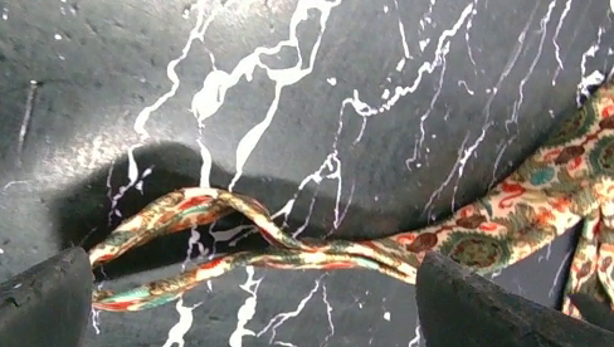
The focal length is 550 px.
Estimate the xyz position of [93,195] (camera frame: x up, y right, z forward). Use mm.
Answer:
(-8, -83, 204)

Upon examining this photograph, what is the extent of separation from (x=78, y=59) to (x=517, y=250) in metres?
0.230

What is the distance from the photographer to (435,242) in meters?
0.290

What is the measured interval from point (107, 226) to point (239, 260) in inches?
2.29

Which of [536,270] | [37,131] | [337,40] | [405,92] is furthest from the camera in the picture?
[536,270]

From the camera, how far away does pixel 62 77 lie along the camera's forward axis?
18.4cm

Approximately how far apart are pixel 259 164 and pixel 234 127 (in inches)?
0.86

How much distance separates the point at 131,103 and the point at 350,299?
0.543ft

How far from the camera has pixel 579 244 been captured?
40.1 cm

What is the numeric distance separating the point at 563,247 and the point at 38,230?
13.63 inches

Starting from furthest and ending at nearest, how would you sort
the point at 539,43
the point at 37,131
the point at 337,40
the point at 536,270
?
1. the point at 536,270
2. the point at 539,43
3. the point at 337,40
4. the point at 37,131

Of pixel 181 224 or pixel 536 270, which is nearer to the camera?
pixel 181 224

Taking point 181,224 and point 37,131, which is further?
point 181,224

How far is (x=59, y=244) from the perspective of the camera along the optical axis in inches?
8.00

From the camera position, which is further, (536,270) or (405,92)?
(536,270)

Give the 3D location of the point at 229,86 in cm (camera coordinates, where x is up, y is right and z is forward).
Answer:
(3.5, -3.2, 21.9)

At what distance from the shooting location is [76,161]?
7.71 inches

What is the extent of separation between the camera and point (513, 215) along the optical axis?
1.005ft

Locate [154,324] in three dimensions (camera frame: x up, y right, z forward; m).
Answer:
(-0.069, -0.070, 0.239)

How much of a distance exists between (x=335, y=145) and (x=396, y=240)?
0.069 m

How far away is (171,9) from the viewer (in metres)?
0.197

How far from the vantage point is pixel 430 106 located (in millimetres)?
281

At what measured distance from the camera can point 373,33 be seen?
9.74 inches
